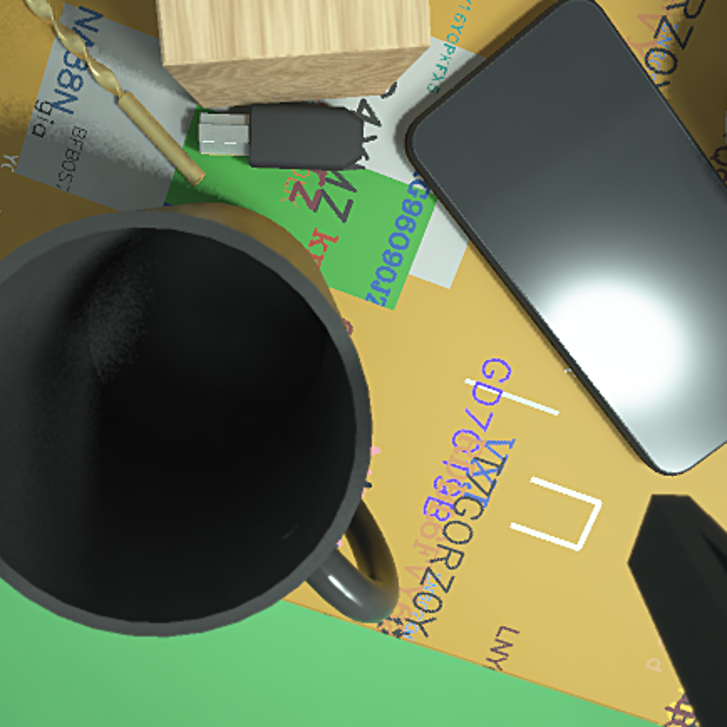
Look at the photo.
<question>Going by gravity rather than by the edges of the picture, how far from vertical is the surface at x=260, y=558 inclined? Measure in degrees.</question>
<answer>0 degrees</answer>
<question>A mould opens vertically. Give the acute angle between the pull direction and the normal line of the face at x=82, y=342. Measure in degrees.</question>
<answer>88 degrees</answer>
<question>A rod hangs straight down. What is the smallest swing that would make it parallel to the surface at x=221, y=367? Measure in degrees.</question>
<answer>90 degrees</answer>
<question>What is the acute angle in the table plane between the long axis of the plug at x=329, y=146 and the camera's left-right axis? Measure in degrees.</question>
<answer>3 degrees</answer>
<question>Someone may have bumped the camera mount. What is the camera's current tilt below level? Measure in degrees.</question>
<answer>76 degrees</answer>
